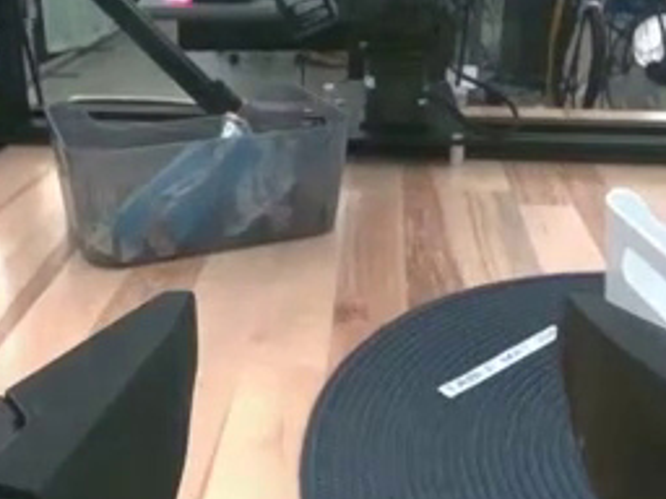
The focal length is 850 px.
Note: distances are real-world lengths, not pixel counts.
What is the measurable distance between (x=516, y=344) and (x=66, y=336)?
24.8 cm

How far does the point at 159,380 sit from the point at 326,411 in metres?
0.332

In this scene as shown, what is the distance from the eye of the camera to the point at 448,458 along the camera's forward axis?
0.383m

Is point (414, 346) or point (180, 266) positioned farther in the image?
point (180, 266)

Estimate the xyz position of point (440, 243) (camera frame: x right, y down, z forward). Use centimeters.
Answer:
(7.4, -0.5, 59.3)

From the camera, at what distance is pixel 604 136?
30.36 inches

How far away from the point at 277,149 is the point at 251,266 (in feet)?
0.266

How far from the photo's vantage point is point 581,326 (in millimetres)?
101

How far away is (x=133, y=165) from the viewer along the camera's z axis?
528 millimetres

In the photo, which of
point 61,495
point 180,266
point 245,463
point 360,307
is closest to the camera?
point 61,495

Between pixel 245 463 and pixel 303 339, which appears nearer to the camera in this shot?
pixel 245 463

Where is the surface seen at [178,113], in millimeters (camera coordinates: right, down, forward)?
(-150, -132, 805)

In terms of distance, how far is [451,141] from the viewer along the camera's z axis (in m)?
0.742

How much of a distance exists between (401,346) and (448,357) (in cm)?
2.6

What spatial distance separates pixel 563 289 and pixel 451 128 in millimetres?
260

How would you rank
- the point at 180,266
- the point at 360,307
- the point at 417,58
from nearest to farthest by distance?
the point at 360,307 < the point at 180,266 < the point at 417,58

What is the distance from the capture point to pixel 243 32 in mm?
1115

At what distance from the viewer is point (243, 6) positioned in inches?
44.01

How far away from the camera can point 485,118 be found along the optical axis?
801mm

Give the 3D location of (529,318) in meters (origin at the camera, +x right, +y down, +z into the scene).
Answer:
(0.113, 0.039, 0.498)

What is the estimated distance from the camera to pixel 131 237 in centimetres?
54.4

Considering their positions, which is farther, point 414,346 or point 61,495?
point 414,346

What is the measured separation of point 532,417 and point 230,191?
25.2 cm
